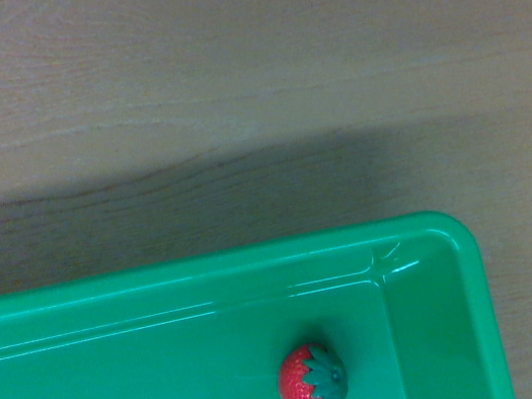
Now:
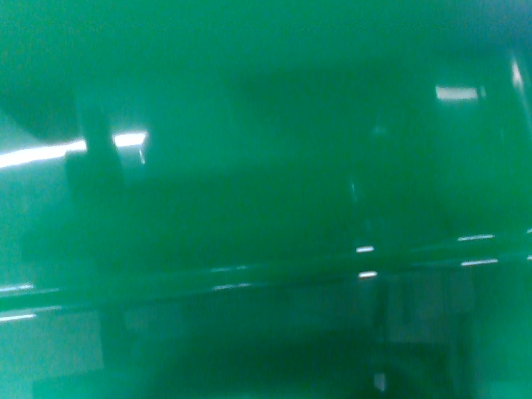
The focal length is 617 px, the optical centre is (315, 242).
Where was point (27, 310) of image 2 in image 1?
[188, 316]
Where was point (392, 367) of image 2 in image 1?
[319, 325]
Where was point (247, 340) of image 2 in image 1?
[265, 320]
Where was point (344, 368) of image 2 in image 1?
[301, 327]
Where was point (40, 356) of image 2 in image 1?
[194, 331]
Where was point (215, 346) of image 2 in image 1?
[253, 323]
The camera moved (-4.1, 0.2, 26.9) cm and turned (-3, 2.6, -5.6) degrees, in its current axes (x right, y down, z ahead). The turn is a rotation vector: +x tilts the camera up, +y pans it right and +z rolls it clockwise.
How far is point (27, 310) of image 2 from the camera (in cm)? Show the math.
Match in image 1: (188, 316)
Lens distortion: small
Corrected for the turn = (188, 316) rotated by (3, -2.6, 5.6) degrees = (154, 270)
Disparity in x = 154 - 27 = 127 px
Pixels from centre = 154 - 315 = -161 px
Depth = (focal length * move right - pixels from centre * move ahead) / disparity = (617 * (-4.1) - (-161) * 26.9) / 127 = (-2529.7 - (-4330.9)) / 127 = 1801.2 / 127 = 14.2 cm
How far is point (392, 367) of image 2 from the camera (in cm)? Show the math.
Match in image 1: (319, 325)
Lens distortion: small
Corrected for the turn = (319, 325) rotated by (3, -2.6, 5.6) degrees = (285, 291)
Disparity in x = 285 - 392 = -107 px
Pixels from centre = 285 - 315 = -30 px
Depth = (focal length * move right - pixels from centre * move ahead) / disparity = (617 * (-4.1) - (-30) * 26.9) / (-107) = (-2529.7 - (-807)) / (-107) = -1722.7 / (-107) = 16.1 cm
